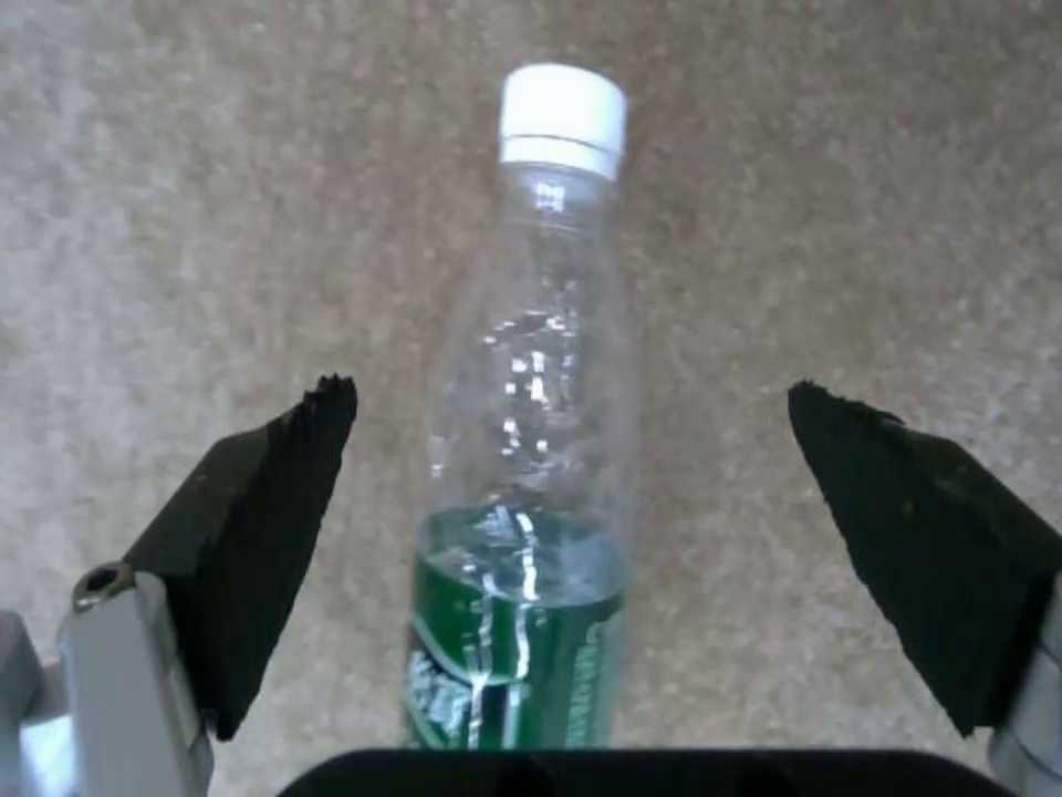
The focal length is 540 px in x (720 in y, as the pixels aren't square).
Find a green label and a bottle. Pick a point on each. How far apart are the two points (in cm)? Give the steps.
Green label: at (507, 673), depth ≈ 13.5 cm
Bottle: at (521, 571), depth ≈ 13.9 cm
Gap across the image ≈ 1.9 cm
Depth gap = 13.9 − 13.5 = 0.4 cm
Total distance = √(gap across the image² + depth gap²) = √(1.9² + 0.4²) = 1.9 cm
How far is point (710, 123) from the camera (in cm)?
16.9
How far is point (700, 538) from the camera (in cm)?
18.7
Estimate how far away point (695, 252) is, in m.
0.17
